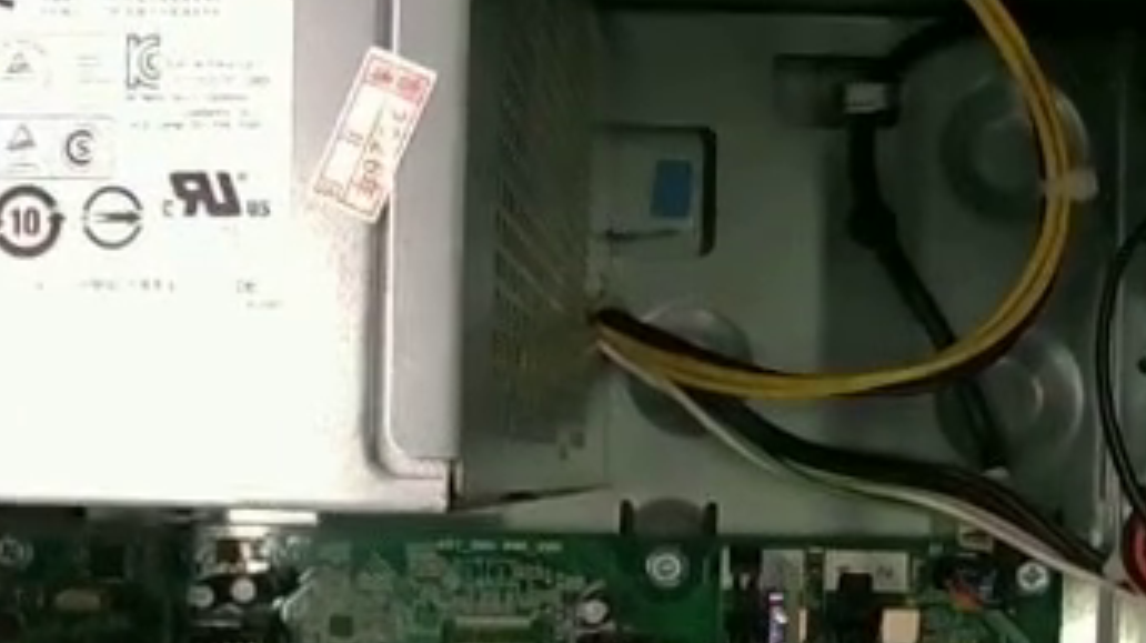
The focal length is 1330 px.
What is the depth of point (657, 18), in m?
0.27
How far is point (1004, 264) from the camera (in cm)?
27.2
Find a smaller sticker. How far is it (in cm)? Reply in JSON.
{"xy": [388, 98], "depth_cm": 12.1}
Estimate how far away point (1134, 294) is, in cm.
26.6
